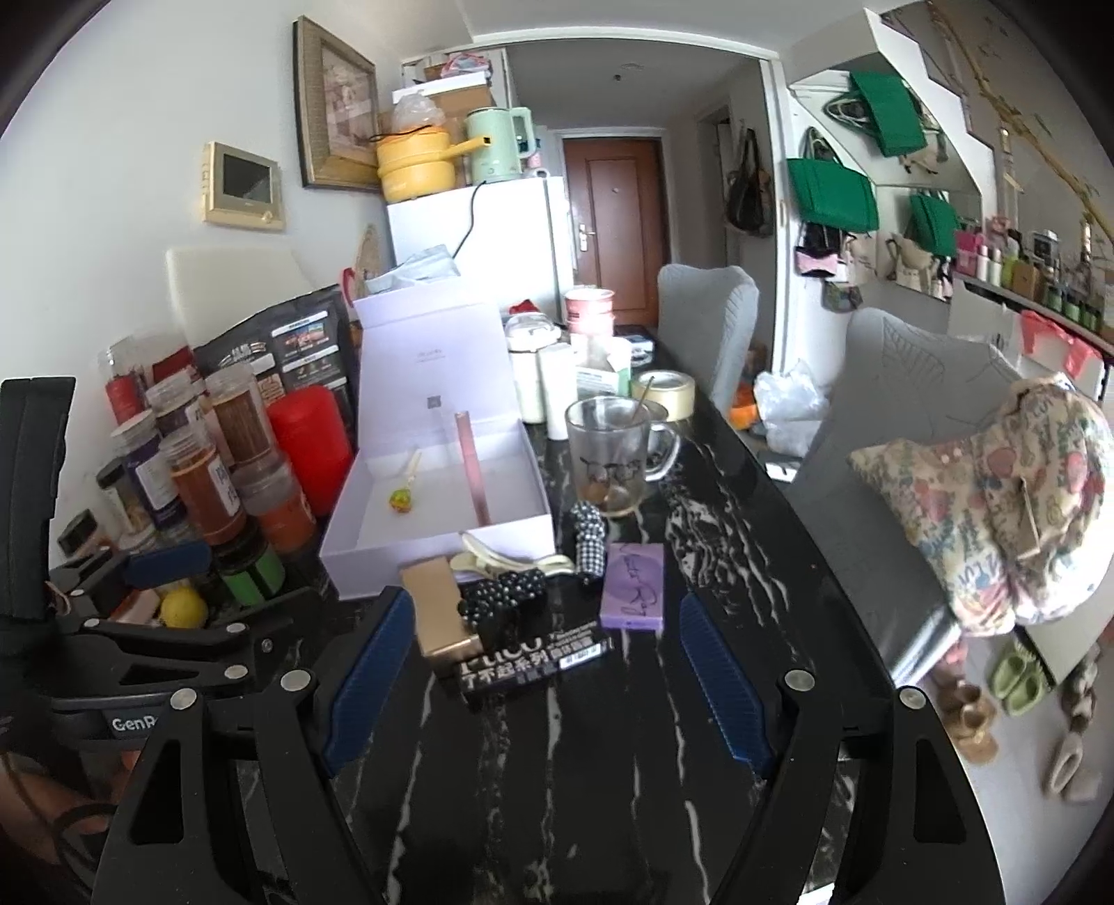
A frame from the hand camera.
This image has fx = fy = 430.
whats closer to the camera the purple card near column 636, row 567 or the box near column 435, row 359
purple card
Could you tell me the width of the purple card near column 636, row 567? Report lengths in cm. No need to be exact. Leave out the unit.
5
